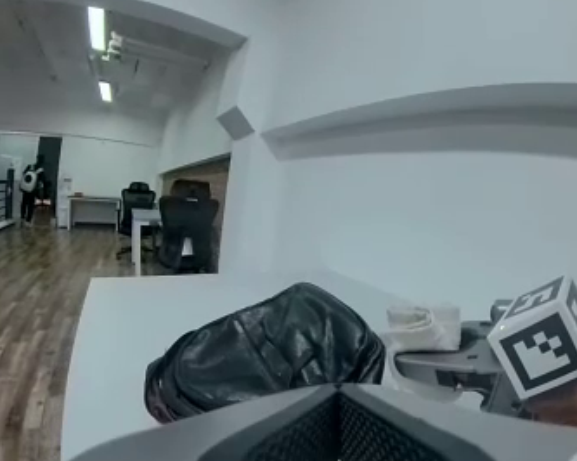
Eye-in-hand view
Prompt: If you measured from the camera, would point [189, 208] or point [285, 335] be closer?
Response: Point [285, 335]

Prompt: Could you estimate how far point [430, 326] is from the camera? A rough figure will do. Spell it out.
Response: Twenty-two centimetres

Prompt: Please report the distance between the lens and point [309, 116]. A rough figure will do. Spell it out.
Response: One hundred twenty-five centimetres

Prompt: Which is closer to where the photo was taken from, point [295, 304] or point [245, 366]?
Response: Point [245, 366]

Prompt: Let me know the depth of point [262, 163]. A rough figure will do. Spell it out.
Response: One hundred seventy-two centimetres

